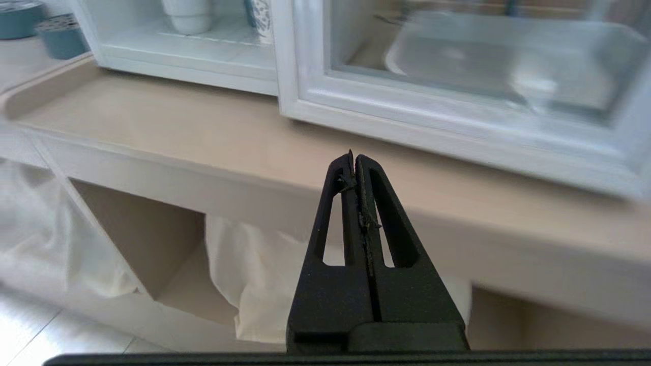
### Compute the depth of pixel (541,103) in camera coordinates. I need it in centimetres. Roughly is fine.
29 cm

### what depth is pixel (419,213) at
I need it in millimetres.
295 mm

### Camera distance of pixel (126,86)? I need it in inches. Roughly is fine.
19 in

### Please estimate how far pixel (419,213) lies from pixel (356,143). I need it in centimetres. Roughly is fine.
11 cm

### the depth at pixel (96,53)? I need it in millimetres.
506 mm

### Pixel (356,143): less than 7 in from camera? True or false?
false

